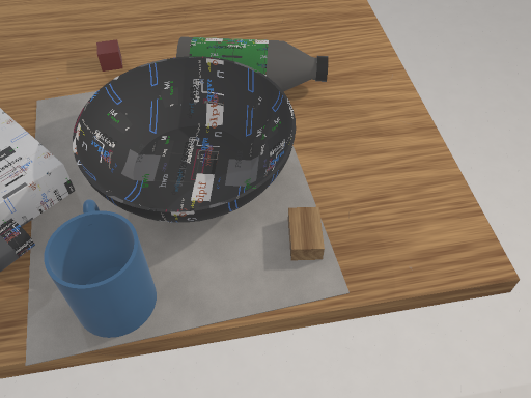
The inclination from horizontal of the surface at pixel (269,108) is 60°.
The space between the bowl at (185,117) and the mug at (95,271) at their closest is 9 mm.
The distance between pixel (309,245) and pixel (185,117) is 224 mm.
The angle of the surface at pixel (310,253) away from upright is 3°.
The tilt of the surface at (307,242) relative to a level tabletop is 0°.
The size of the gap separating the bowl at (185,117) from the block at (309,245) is 30 mm.
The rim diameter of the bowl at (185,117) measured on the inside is 211 mm.
